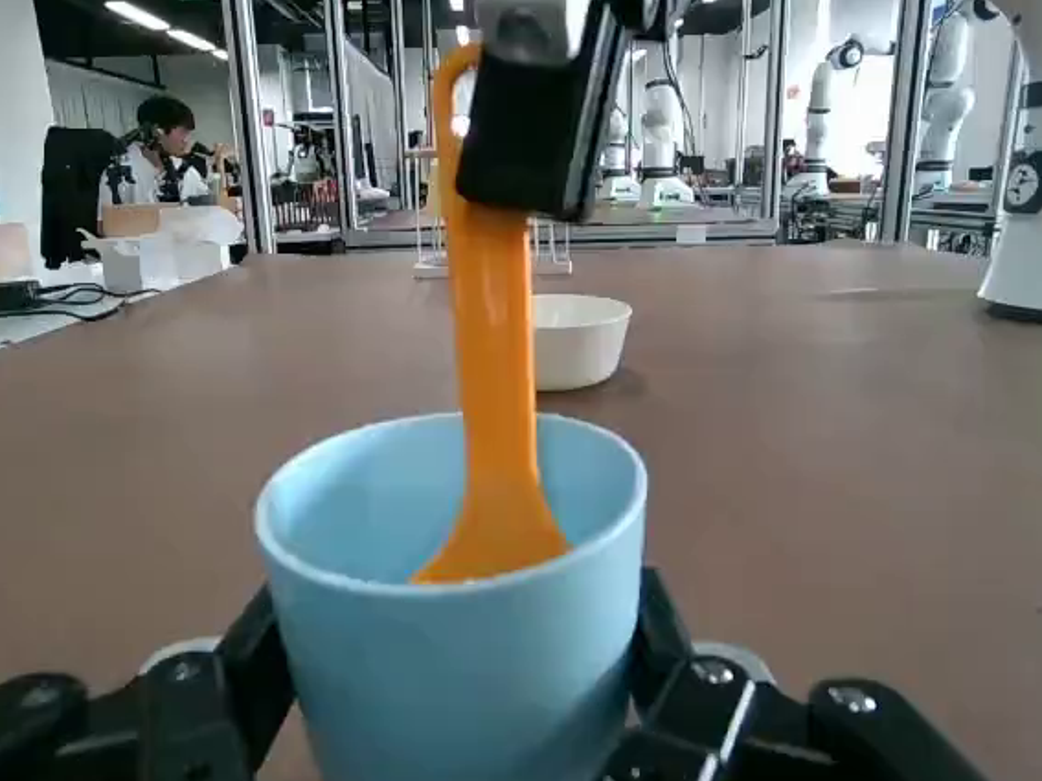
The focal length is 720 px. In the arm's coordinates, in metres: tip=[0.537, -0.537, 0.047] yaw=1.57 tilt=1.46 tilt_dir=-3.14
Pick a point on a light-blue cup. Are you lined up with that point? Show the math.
Light-blue cup: pixel (476, 684)
Going straight down, the gripper lands at: (472, 590)
Error right in the image ≈ 0.005 m
Error up in the image ≈ -0.050 m
Image right, in the arm's axes = (cos(yaw), sin(yaw)) = (cos(1.57), sin(1.57)) = (0.001, 1.000)
Image up, in the arm's axes = (-sin(yaw), cos(yaw)) = (-1.000, 0.001)
Move = error right · image right + error up · image up = 0.005 · (0.001, 1.000) + (-0.050) · (-1.000, 0.001) = (0.050, 0.005) m
Target = tip + move = (0.537, -0.537) + (0.050, 0.005) = (0.587, -0.532) m
Distance to move = √(0.050² + 0.005²) = 0.050 m
Lined up (within 0.02 m)? 0.050 ≥ 0.02, so no
